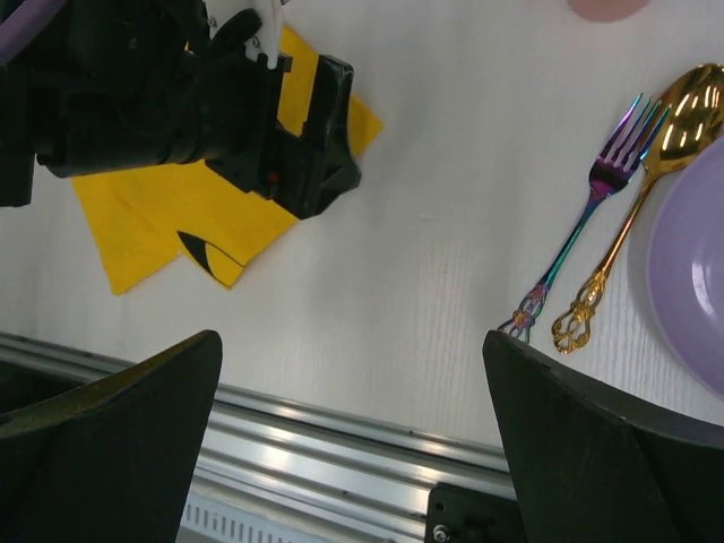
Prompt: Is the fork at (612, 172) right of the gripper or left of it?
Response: Should be right.

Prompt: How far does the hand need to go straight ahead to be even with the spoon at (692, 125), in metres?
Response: About 0.168 m along the axis.

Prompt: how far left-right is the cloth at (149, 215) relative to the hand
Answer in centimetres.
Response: Roughly 22.1 cm left for the cloth at (149, 215).

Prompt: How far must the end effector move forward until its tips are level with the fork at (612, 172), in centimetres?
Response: 17.0 cm more.

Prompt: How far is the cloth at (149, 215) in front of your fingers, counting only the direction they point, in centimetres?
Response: 27.0 cm in the pointing direction.

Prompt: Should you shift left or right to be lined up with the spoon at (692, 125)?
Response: Right, that's it.

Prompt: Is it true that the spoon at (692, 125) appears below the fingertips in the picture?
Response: No.

